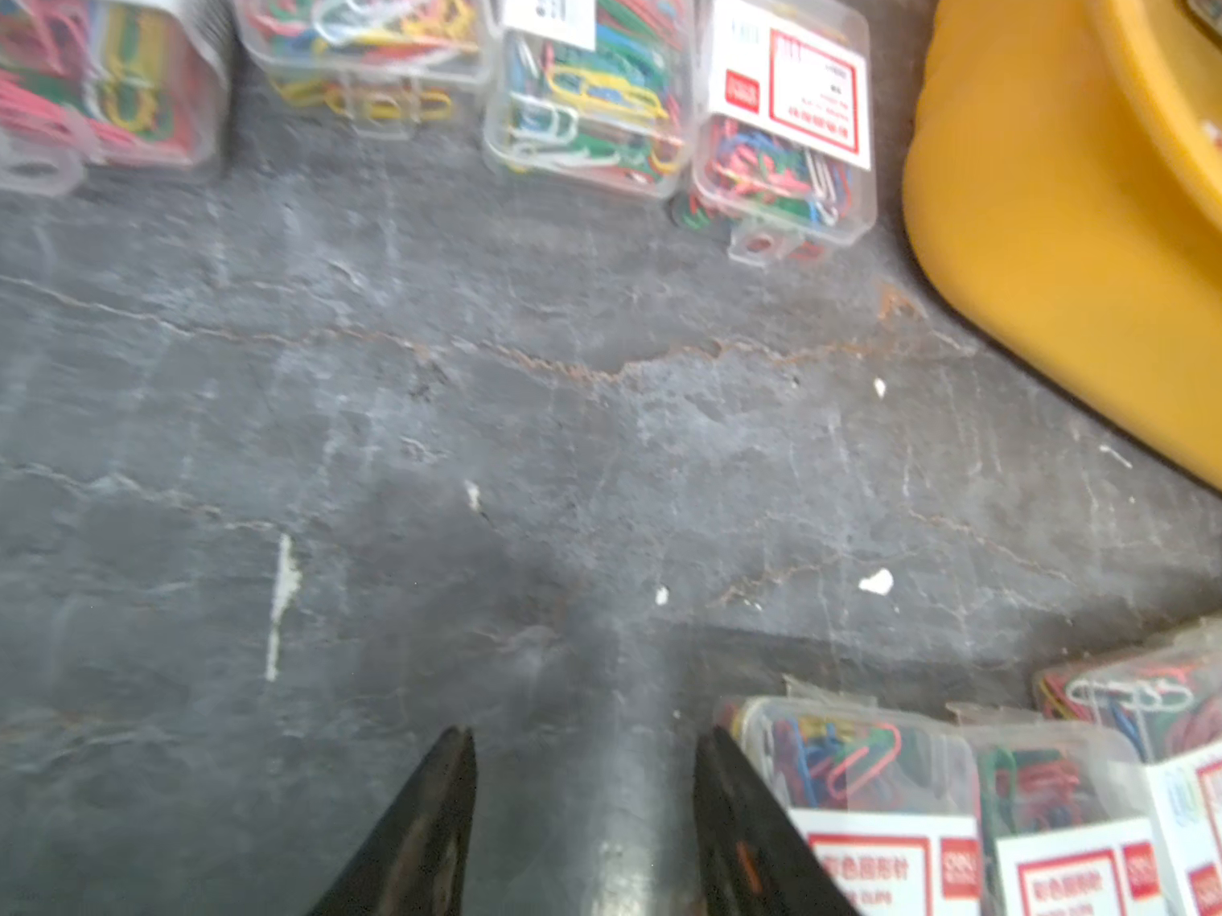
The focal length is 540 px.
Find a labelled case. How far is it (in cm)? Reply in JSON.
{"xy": [369, 33], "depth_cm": 11.2}
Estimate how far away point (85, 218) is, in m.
0.110
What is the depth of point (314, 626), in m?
0.107
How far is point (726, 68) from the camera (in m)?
0.136
